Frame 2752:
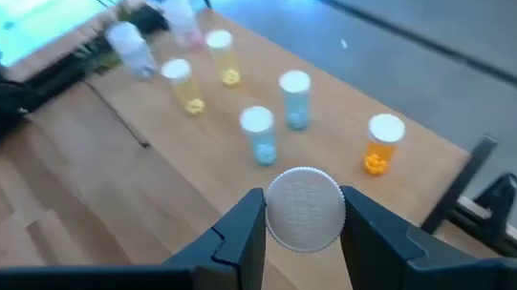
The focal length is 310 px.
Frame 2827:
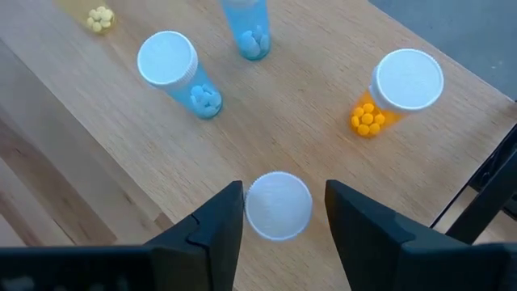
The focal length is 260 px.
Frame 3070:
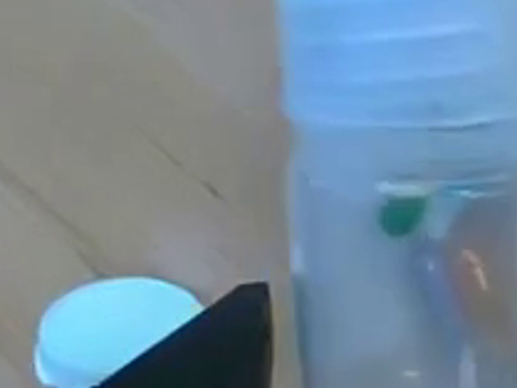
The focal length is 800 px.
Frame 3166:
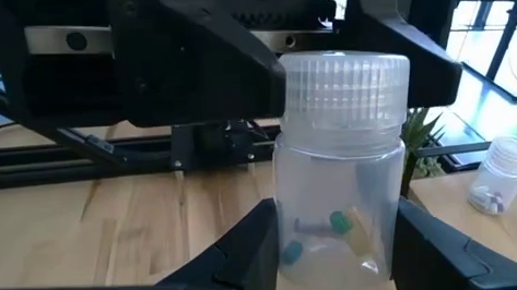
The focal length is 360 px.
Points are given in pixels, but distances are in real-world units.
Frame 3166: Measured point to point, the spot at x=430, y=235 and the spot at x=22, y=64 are 131 millimetres apart.
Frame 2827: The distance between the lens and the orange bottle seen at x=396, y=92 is 101 millimetres.
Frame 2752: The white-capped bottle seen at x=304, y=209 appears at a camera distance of 98 millimetres.
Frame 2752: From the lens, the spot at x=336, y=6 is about 1943 millimetres away.
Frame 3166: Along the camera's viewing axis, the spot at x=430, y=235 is 74 millimetres out.
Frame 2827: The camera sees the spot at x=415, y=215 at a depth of 151 millimetres.
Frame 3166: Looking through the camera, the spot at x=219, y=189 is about 518 millimetres away.
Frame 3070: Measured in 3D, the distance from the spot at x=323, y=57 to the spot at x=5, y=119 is 77 millimetres.
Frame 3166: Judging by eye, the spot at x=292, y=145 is 89 millimetres from the camera.
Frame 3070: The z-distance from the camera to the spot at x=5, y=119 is 152 millimetres.
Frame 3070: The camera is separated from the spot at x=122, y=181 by 142 millimetres.
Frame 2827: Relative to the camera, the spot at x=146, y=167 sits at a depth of 172 millimetres.
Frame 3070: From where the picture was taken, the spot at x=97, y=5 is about 132 millimetres away.
